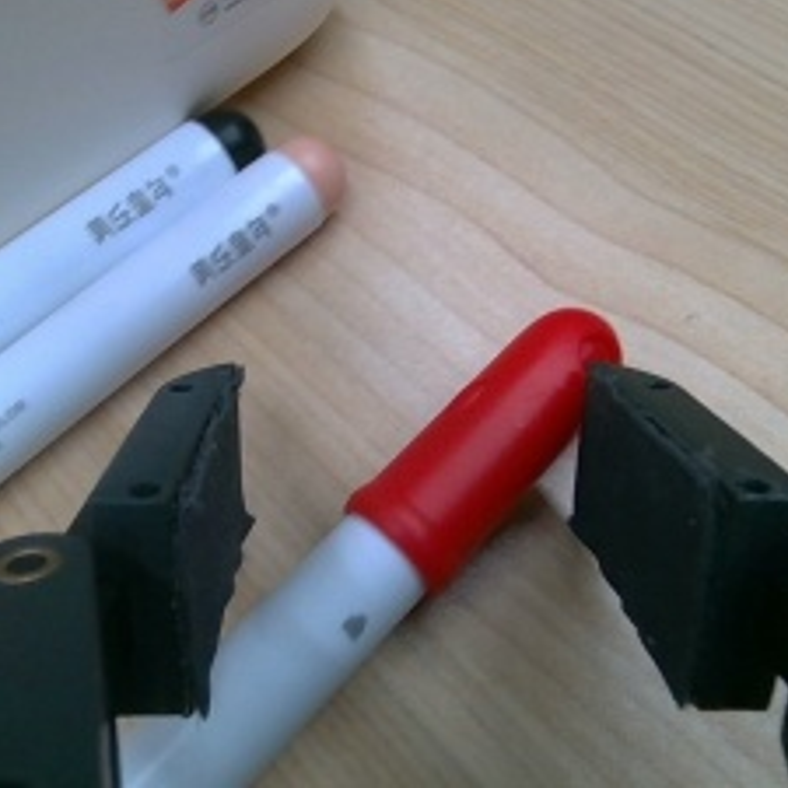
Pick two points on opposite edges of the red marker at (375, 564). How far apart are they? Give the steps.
True span ≈ 1.4 cm
Opposite edges: (340, 530), (415, 604)
Span in pixels = sqrt((415 - 340)^2 + (604 - 530)^2) = 105 px
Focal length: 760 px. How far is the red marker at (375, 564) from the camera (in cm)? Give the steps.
Depth = focal length * true span / span in pixels = 760 * 1.4 / 105 = 10.1 cm
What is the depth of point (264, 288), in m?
0.131
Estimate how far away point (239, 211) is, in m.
0.120
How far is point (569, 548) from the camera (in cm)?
11.0
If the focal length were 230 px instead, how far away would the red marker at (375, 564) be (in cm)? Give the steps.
Depth = focal length * true span / span in pixels = 230 * 1.4 / 105 = 3.1 cm
